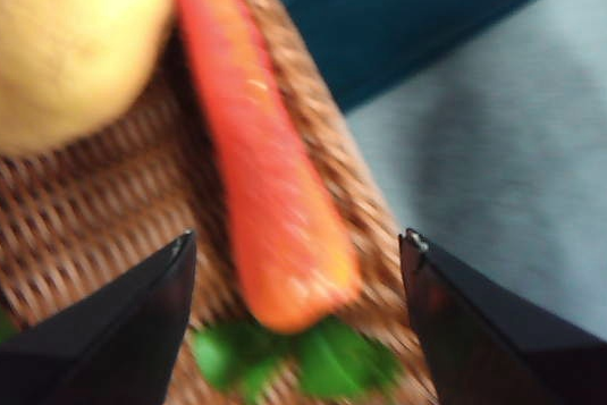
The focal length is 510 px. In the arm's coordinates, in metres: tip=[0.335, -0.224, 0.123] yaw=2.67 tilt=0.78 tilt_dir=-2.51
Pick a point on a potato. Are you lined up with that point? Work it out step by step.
Potato: pixel (48, 25)
Where the gripper would land if lowered vertically: (237, 265)
Error right in the image ~ -0.068 m
Error up in the image ~ 0.070 m
Image right, in the arm's axes = (cos(yaw), sin(yaw)) = (cos(2.67), sin(2.67)) = (-0.891, 0.454)
Image up, in the arm's axes = (-sin(yaw), cos(yaw)) = (-0.454, -0.891)
Move = error right * image right + error up * image up = -0.068 * (-0.891, 0.454) + 0.070 * (-0.454, -0.891) = (0.029, -0.093) m
New position = tip + move = (0.335, -0.224) + (0.029, -0.093) = (0.364, -0.317) m
Distance to move = sqrt(0.029**2 + (-0.093)**2) = 0.097 m
Lined up (within 0.02 m)? 0.097 >= 0.02, so no
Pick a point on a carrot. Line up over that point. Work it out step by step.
Carrot: pixel (264, 178)
Where the gripper would land if lowered vertically: (237, 265)
Error right in the image ~ 0.006 m
Error up in the image ~ 0.029 m
Image right, in the arm's axes = (cos(yaw), sin(yaw)) = (cos(2.67), sin(2.67)) = (-0.891, 0.454)
Image up, in the arm's axes = (-sin(yaw), cos(yaw)) = (-0.454, -0.891)
Move = error right * image right + error up * image up = 0.006 * (-0.891, 0.454) + 0.029 * (-0.454, -0.891) = (-0.019, -0.023) m
New position = tip + move = (0.335, -0.224) + (-0.019, -0.023) = (0.316, -0.247) m
Distance to move = sqrt((-0.019)**2 + (-0.023)**2) = 0.030 m
Lined up before moving (within 0.02 m)? 0.030 >= 0.02, so no
